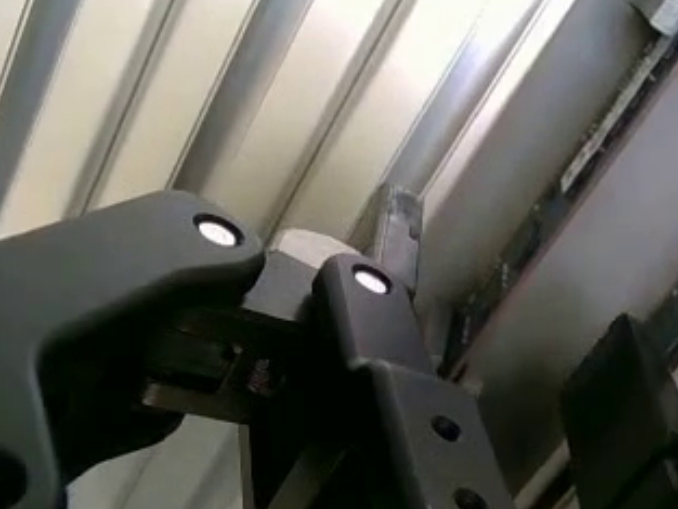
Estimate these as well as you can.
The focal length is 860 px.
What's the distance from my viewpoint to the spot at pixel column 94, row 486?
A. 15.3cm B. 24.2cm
B
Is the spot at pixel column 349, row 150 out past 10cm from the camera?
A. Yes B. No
A
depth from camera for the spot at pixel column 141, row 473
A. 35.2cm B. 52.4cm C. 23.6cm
C
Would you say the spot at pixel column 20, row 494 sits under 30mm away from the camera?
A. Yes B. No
B
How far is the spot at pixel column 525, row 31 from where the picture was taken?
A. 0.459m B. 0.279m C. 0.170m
C
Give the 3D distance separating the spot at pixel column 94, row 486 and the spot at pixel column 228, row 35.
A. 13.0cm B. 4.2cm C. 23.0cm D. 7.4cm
A
